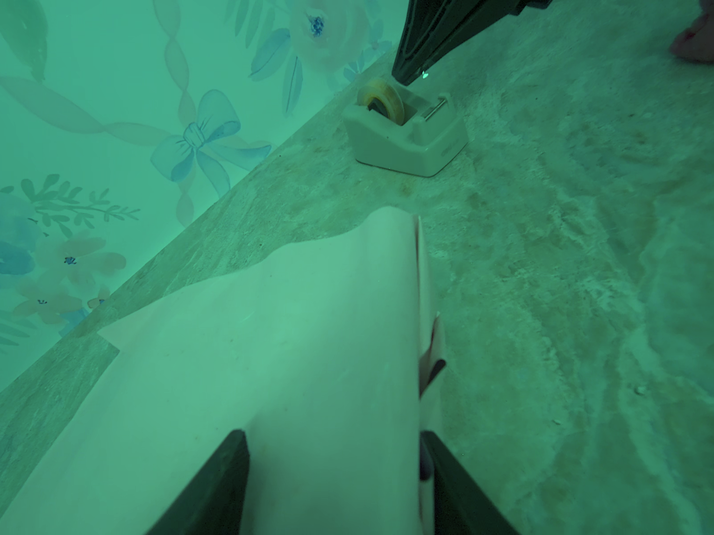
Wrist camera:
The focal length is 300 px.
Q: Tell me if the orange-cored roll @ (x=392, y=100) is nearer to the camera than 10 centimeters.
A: No
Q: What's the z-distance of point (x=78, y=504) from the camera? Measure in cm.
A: 10.8 centimeters
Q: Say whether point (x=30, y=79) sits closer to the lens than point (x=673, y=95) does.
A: No
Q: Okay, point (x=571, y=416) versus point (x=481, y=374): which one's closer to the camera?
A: Point (x=571, y=416)
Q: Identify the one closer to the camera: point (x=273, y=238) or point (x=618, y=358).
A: Point (x=618, y=358)
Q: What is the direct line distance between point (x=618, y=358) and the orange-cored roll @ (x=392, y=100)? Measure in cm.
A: 23.5 centimeters
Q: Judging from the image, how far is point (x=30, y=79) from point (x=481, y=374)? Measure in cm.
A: 53.1 centimeters
